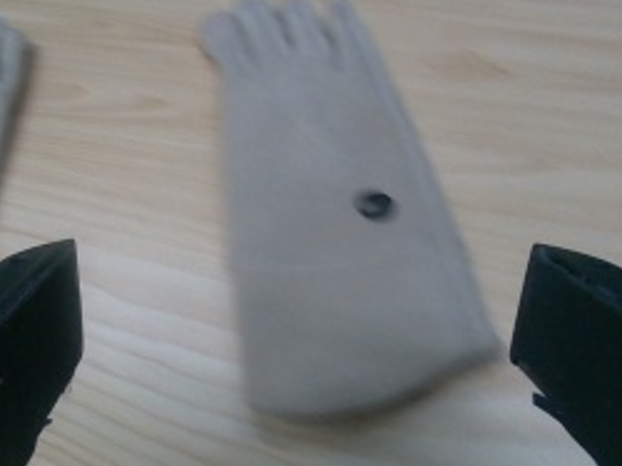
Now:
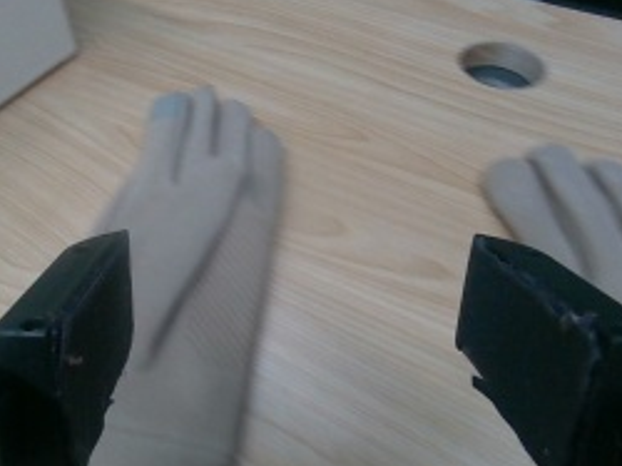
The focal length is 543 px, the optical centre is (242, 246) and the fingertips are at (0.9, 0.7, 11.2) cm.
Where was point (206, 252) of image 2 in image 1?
out of view
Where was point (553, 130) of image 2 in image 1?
out of view
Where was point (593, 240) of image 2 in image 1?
[261, 51]
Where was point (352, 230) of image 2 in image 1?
[89, 90]
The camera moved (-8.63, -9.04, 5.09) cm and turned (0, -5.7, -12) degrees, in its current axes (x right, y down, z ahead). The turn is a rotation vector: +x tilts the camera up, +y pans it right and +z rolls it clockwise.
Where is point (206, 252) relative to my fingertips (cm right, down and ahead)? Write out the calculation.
In image 1: out of view, so can't triangulate
Depth ≈ 24.6 cm
Right of the camera = (x − centre x) × depth / focal length = (206 − 242) × 24.6 / 543 = -1.6 cm
Down from the camera = (y − centre y) × depth / focal length = (252 − 246) × 24.6 / 543 = 0.3 cm
Offset = (right, down, depth) − fingertips = (-1.6, 0.3, 24.6) − (0.9, 0.7, 11.2) = (-2.5, -0.4, 13.4) cm
Between the fingers? no
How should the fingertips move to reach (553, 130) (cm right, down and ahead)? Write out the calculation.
In image 1: out of view, so can't triangulate
Depth ≈ 28.8 cm
Right of the camera = (x − centre x) × depth / focal length = (553 − 242) × 28.8 / 543 = 16.5 cm
Down from the camera = (y − centre y) × depth / focal length = (130 − 246) × 28.8 / 543 = -6.2 cm
Offset = (right, down, depth) − fingertips = (16.5, -6.2, 28.8) − (0.9, 0.7, 11.2) = (15.6, -6.9, 17.6) cm
Between the fingers? no
